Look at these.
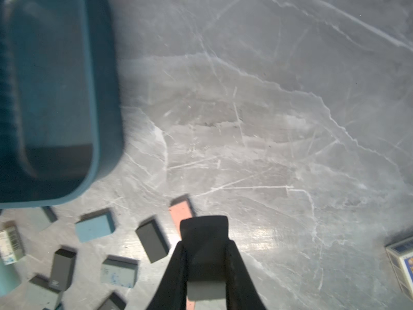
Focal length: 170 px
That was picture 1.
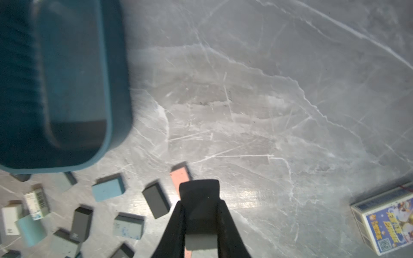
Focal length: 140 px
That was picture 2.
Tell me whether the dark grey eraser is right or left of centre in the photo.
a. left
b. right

a

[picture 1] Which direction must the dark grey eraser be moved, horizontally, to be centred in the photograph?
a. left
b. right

b

